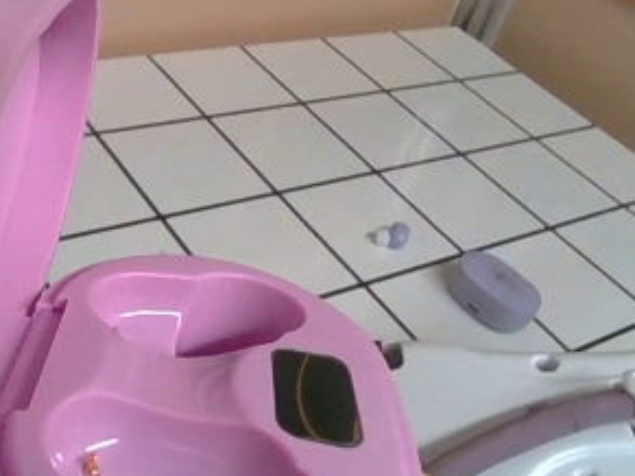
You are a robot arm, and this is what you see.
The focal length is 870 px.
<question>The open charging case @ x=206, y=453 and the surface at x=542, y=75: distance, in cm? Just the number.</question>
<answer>96.1</answer>
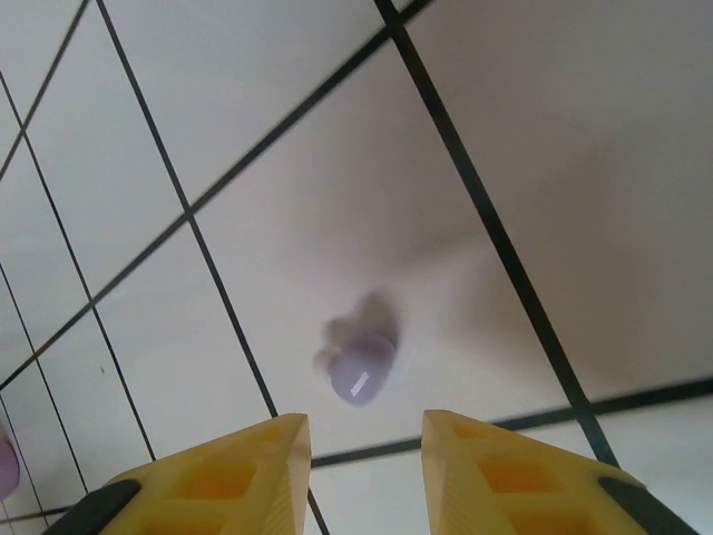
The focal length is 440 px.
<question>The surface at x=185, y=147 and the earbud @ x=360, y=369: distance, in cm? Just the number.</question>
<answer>10.3</answer>
